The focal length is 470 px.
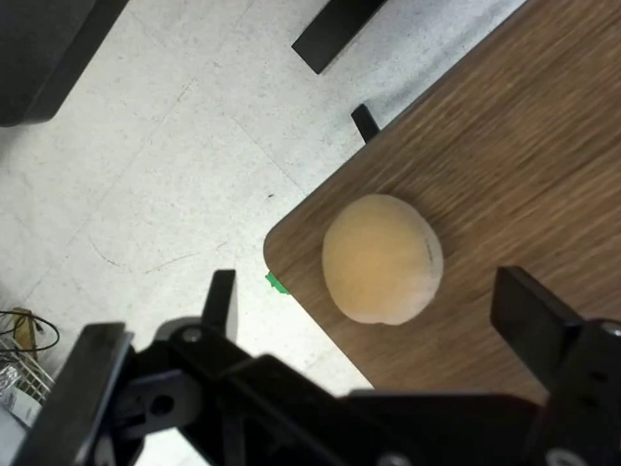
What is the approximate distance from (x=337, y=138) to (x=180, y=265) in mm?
480

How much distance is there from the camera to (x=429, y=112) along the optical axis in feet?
0.64

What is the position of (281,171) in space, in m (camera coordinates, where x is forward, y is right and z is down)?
(0.991, -0.061, -0.129)

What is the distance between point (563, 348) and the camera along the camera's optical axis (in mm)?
121

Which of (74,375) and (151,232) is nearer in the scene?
(74,375)

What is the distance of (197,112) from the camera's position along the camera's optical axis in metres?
1.00

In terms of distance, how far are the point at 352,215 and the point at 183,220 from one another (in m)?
0.94

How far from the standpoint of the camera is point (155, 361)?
0.11 m

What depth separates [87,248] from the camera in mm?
1178

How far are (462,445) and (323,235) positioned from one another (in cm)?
14.4

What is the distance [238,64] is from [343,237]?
84.8 cm

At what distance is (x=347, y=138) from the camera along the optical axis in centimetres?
94.2

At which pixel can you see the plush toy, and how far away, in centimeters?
[381, 259], 18.0 centimeters

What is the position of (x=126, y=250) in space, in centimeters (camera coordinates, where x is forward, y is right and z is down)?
(114.6, -45.3, 4.2)

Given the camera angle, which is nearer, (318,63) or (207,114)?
(318,63)

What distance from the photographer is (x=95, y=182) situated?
1.12 meters

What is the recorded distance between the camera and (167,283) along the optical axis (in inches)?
44.77

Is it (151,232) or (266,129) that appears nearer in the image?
(266,129)
